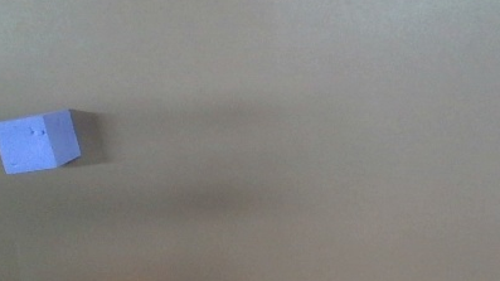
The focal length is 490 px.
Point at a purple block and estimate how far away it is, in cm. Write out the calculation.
Location: (39, 141)
Edges: (32, 116), (41, 169)
Size in pixels = sqrt((41 - 32)^2 + (169 - 116)^2) = 54 px
True size: about 5.9 cm
Depth = focal length * true size / size in pixels = 490 * 5.9 / 54 = 53.5 cm
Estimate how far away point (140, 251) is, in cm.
64.2
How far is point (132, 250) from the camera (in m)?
0.642
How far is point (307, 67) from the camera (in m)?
0.570
